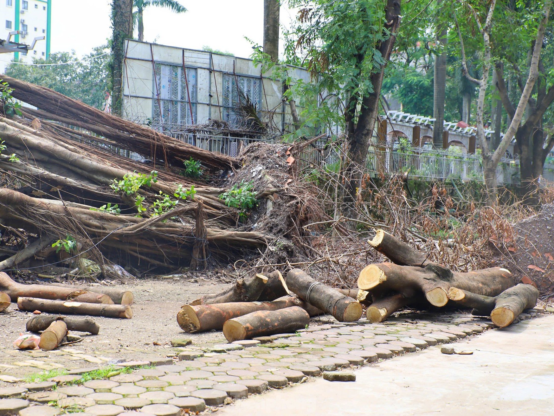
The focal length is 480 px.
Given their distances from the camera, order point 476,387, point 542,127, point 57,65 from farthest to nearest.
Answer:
1. point 57,65
2. point 542,127
3. point 476,387

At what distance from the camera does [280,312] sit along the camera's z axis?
180 inches

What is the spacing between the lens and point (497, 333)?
4992 mm

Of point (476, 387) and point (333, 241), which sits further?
point (333, 241)

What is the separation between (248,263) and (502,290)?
13.1 ft

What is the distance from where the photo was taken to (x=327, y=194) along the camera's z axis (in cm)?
907

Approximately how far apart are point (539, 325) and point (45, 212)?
701 centimetres

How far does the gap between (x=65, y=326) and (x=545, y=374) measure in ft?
12.3

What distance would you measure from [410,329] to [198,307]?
7.14ft

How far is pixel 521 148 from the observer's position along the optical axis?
19.2 metres

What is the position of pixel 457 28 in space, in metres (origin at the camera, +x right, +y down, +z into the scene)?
(5.87, -5.84, 15.52)

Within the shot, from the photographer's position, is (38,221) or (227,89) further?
(227,89)

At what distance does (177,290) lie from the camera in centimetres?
722

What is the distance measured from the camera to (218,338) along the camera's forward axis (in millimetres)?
4359

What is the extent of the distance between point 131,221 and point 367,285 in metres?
4.68

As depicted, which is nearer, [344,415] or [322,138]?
[344,415]

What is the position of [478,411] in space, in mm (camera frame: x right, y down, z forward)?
(1110, 1122, 2628)

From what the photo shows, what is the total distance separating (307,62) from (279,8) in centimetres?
263

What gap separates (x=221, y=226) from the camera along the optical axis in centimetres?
930

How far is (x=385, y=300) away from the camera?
5.39m

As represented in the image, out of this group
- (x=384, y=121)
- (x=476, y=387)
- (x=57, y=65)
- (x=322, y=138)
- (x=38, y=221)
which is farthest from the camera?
(x=57, y=65)

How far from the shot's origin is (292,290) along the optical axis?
5.31 m

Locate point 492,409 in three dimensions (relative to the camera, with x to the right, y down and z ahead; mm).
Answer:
(1205, 1127, 2670)
